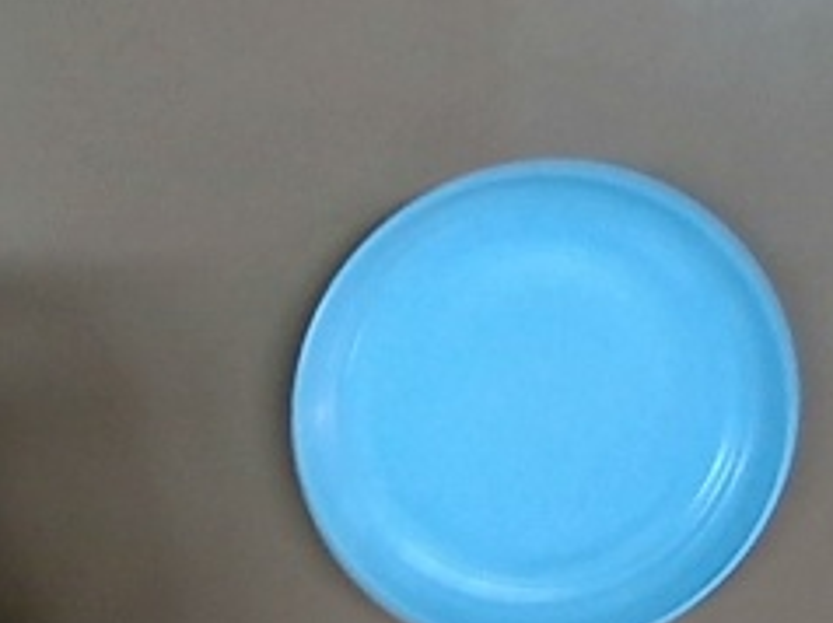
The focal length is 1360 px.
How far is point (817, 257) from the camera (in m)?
0.549
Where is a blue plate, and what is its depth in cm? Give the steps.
Pixel: (544, 407)
Edge pixels: (295, 409), (796, 409)
Size in pixels = 796 - 295 = 501 px
True size ~ 20.0 cm
Distance from the camera = focal length * true size / size in pixels = 1360 * 20.0 / 501 = 54.3 cm
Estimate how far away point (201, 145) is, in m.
0.540
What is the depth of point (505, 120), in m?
0.539
